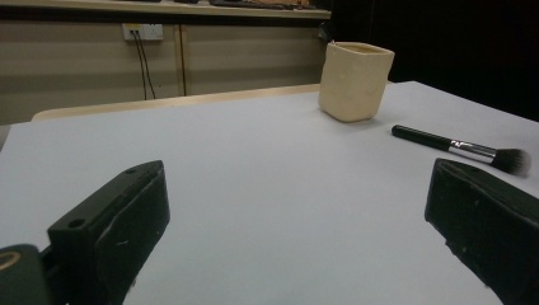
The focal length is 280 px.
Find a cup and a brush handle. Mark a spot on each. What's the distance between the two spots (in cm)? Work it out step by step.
Cup: pixel (357, 64), depth ≈ 38.6 cm
Brush handle: pixel (425, 139), depth ≈ 39.0 cm
Offset across the image ≈ 14.3 cm
Depth offset = 39.0 − 38.6 = 0.4 cm
Distance = √(offset across the image² + depth offset²) = √(14.3² + 0.4²) = 14.3 cm
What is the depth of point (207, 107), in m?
0.452
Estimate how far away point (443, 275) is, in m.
0.209
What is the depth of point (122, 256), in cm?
6.8
